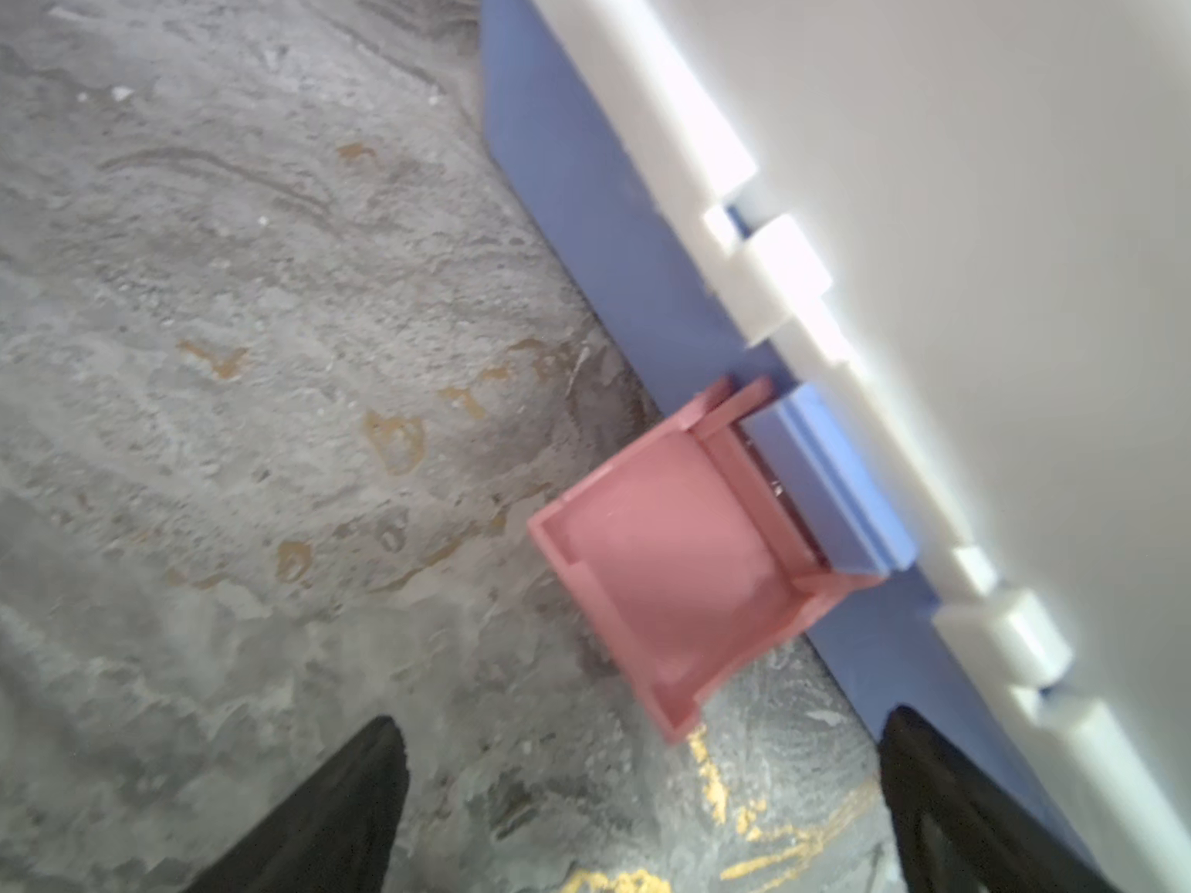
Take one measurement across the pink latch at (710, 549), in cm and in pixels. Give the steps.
Real size ≈ 4.7 cm
Opposite edges: (634, 442), (778, 644)
Size in the image = √((778 − 634)² + (644 − 442)²) = 248 px
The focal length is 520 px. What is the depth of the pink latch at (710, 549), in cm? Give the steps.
Distance = focal length × real size ÷ size in the image = 520 × 4.7 ÷ 248 = 9.9 cm
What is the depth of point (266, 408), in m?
0.12
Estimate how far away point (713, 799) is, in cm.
13.8
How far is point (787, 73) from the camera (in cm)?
6.7
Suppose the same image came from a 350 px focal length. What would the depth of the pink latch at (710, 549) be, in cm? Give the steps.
Distance = focal length × real size ÷ size in the image = 350 × 4.7 ÷ 248 = 6.6 cm
